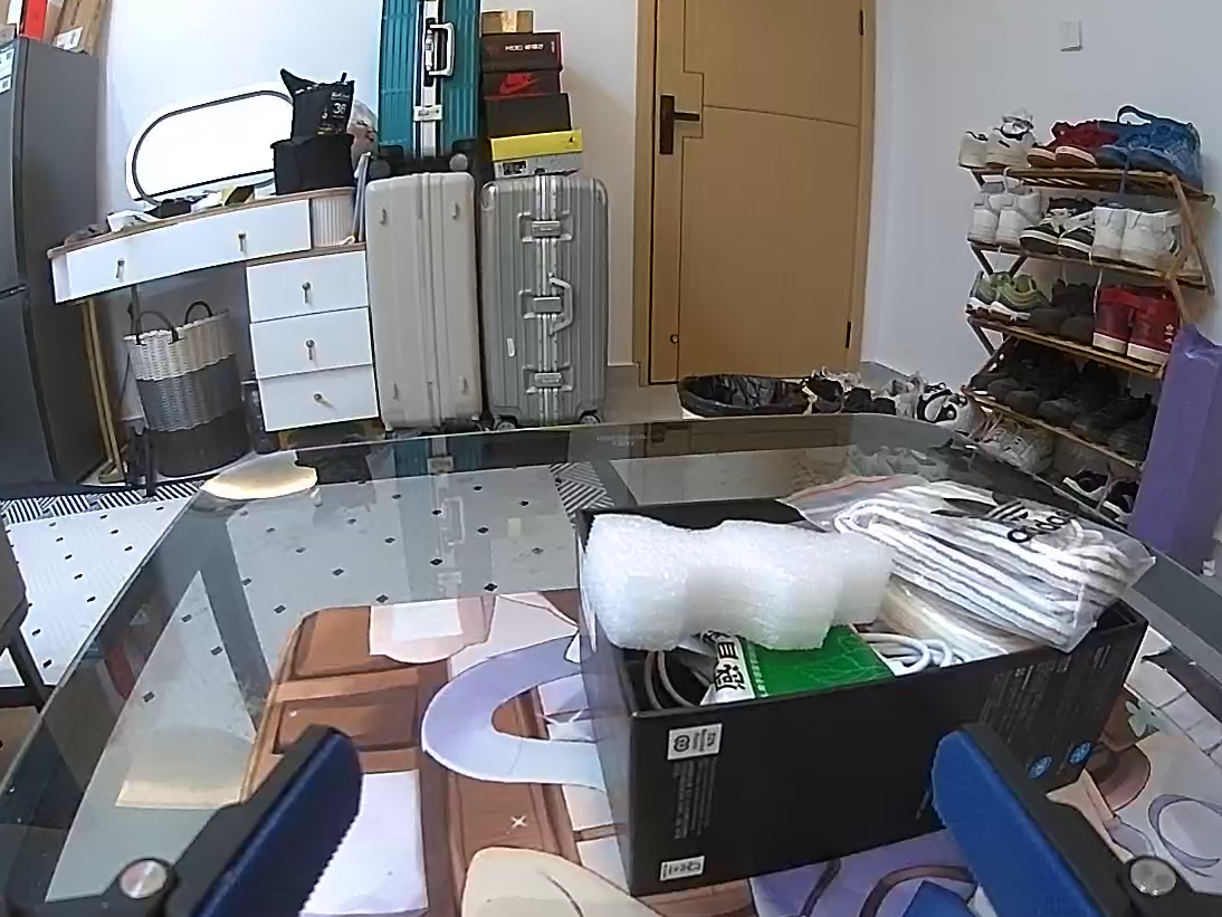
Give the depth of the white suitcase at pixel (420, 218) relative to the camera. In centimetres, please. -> 157.4
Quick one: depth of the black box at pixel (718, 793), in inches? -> 6.7
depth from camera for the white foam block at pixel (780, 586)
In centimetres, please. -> 18.8
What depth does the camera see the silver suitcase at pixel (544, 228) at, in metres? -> 1.663
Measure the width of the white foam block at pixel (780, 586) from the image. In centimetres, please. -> 3.3
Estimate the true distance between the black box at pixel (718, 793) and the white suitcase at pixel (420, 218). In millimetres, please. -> 1763
